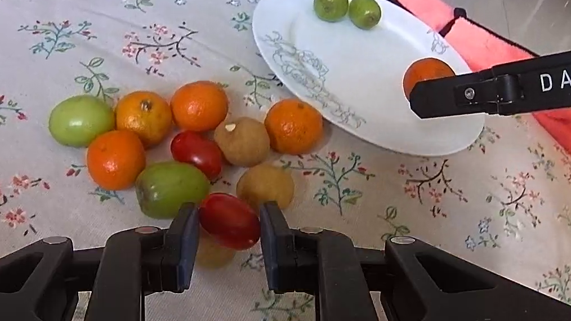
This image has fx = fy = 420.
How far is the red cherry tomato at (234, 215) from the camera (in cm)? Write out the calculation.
Real size: about 1.7 cm
Opposite edges: (214, 239), (246, 202)
Apparent size = sqrt((246 - 214)^2 + (239 - 202)^2) = 49 px
Distance from the camera = focal length * real size / apparent size = 420 * 1.7 / 49 = 14.6 cm
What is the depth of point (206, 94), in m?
0.233
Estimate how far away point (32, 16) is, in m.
0.285
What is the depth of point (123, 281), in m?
0.079
